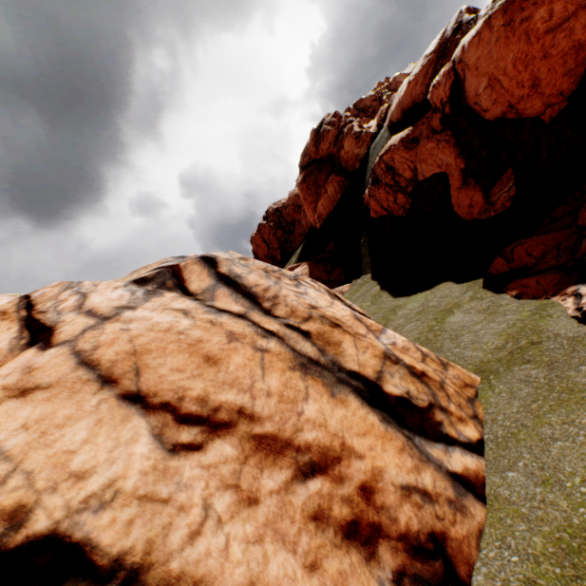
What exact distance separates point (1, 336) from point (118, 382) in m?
2.60

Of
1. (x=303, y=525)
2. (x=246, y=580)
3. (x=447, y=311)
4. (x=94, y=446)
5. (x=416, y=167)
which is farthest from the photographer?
(x=416, y=167)

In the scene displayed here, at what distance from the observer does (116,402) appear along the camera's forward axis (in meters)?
3.90

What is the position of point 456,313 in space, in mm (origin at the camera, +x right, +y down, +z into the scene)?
(5989, 764, 11169)

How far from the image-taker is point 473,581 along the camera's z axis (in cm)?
427

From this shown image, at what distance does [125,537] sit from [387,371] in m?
5.33

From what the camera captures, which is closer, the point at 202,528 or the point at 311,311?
the point at 202,528

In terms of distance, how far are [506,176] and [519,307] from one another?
7458 millimetres

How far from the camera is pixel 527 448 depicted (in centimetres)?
566

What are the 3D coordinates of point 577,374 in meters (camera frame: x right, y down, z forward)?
(5.99, 1.72, 6.42)

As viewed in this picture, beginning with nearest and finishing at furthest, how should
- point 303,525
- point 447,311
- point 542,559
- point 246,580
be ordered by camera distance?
point 246,580 < point 303,525 < point 542,559 < point 447,311

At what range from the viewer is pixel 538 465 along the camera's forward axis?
5.31 m

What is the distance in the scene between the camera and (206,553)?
10.1ft

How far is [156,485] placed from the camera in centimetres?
335

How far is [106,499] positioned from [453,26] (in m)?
26.0

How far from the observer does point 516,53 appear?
40.3 ft

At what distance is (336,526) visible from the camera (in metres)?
4.00

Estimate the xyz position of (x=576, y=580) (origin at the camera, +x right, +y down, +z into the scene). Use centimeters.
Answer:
(364, 369, 388)

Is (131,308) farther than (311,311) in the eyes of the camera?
No

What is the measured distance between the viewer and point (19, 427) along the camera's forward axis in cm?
328

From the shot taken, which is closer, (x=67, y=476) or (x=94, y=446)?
(x=67, y=476)

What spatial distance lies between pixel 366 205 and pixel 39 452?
82.0 feet

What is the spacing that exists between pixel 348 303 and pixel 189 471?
24.7ft
